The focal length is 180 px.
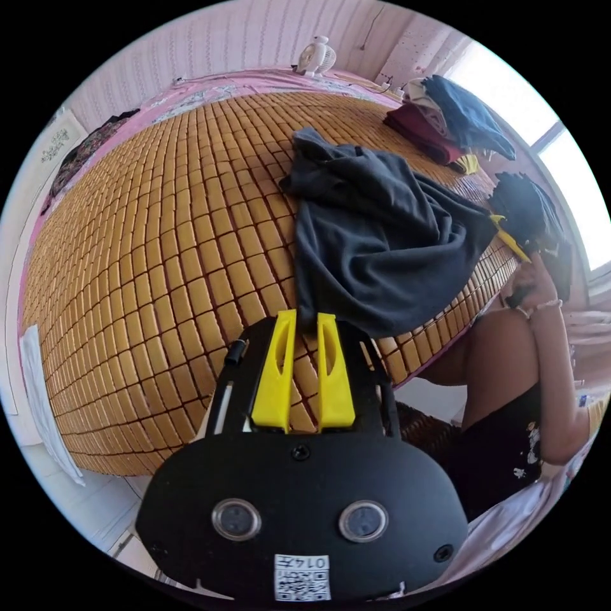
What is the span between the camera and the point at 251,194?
223 millimetres

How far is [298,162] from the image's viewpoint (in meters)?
0.21

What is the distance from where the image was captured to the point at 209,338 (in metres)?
0.18

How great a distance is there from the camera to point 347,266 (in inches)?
8.34

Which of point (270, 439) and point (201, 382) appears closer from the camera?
point (270, 439)

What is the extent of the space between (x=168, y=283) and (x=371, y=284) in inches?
9.99

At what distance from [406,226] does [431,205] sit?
0.294ft

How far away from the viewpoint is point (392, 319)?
0.20 meters

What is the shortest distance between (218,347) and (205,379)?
4.0cm

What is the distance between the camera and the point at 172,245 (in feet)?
0.63

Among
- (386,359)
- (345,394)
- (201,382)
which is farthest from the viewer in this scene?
(386,359)

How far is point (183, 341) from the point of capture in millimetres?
177

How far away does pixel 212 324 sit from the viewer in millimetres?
185

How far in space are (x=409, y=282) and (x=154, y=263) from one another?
347 mm

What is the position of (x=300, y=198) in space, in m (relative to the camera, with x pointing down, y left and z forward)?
(-0.163, 0.010, 0.230)

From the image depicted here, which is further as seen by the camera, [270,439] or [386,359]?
[386,359]

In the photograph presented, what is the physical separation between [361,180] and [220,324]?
0.26 m

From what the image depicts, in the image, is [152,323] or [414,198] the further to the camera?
[414,198]

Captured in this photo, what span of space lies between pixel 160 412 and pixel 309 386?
18.9 cm

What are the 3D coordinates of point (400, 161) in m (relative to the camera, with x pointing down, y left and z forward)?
(-0.251, -0.157, 0.214)

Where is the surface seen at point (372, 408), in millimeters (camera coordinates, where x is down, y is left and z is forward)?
(39, -26, 63)

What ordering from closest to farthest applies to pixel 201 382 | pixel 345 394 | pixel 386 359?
pixel 345 394, pixel 201 382, pixel 386 359

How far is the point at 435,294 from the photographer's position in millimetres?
224
